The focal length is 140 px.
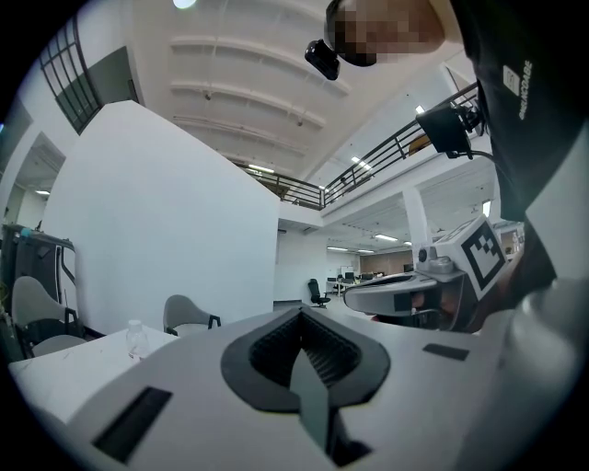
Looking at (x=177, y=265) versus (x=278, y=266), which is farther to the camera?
(x=278, y=266)

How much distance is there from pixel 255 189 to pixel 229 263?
915 mm

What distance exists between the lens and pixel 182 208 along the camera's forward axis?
3.934 ft

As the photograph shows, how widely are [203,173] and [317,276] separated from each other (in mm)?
4500

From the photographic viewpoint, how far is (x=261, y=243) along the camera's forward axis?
1551 millimetres

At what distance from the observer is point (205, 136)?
4193mm

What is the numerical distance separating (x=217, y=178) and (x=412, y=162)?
271.6cm

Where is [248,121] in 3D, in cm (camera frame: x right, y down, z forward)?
(-169.9, -416.9, 389.7)

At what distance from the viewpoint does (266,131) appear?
4.324m

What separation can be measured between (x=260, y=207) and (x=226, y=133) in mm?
5091

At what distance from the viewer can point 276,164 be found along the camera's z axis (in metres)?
6.041

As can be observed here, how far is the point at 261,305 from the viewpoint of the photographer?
4.692 ft

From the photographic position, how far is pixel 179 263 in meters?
1.111

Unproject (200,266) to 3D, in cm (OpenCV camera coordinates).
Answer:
(-95.4, 27.5, 120.5)

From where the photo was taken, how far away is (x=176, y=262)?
43.29 inches

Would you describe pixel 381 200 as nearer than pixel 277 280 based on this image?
Yes

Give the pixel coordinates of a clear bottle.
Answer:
(136, 339)

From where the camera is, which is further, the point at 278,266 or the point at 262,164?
the point at 262,164
